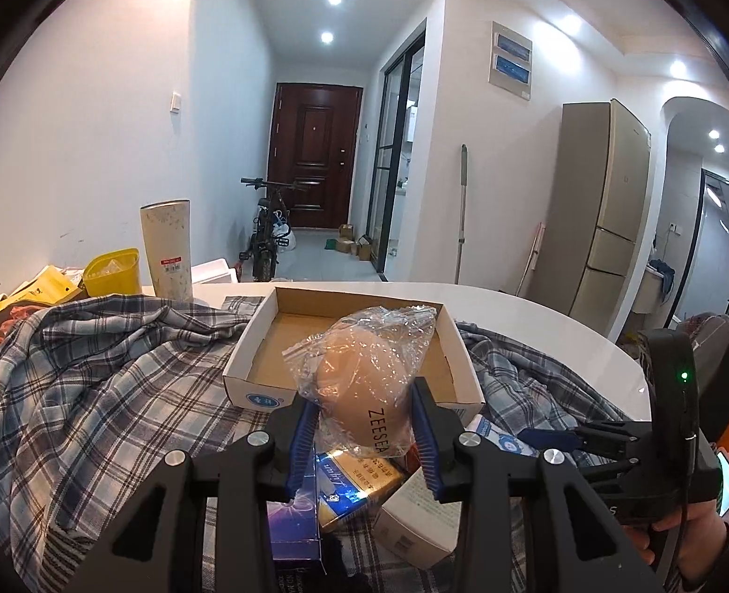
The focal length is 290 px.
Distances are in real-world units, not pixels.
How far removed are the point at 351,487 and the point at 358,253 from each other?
302.2 cm

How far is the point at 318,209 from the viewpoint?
402.0 centimetres

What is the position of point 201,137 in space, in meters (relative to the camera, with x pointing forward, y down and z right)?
(1.255, -0.910, -0.915)

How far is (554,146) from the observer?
1.43 metres

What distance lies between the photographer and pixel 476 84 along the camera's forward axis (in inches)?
48.18

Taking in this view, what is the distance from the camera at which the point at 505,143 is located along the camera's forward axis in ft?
4.59

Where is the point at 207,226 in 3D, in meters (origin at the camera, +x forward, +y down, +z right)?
(1.613, -0.457, -1.001)

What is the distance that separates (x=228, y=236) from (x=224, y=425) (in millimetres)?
2243

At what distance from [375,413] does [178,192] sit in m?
1.48

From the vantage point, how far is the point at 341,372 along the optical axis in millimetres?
99

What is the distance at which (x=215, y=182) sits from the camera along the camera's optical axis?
166.1 cm

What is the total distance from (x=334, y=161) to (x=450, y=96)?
2.79 m

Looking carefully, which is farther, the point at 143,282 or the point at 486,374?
the point at 143,282

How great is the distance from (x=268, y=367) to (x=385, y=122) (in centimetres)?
301.4

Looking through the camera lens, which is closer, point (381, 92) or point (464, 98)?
point (464, 98)

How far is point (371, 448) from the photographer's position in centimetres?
10.4

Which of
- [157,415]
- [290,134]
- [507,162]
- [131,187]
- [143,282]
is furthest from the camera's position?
[290,134]

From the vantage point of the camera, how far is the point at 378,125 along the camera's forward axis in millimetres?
2793

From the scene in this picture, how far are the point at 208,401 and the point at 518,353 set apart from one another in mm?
379

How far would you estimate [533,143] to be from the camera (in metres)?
1.42

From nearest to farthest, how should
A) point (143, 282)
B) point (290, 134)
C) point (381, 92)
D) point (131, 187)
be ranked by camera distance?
1. point (131, 187)
2. point (143, 282)
3. point (381, 92)
4. point (290, 134)

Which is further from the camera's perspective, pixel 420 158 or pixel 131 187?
pixel 420 158

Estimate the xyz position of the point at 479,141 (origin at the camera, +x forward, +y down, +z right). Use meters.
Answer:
(1.382, -0.894, 0.655)
